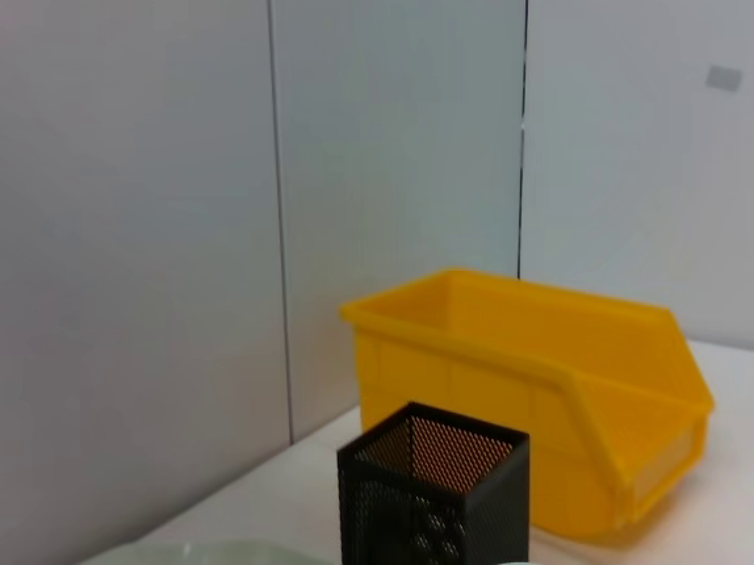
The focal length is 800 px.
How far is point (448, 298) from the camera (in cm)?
66.3
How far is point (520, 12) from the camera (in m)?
0.85
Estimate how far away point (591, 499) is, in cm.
47.4
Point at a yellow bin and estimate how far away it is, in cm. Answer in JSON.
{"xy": [544, 393], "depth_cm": 47.7}
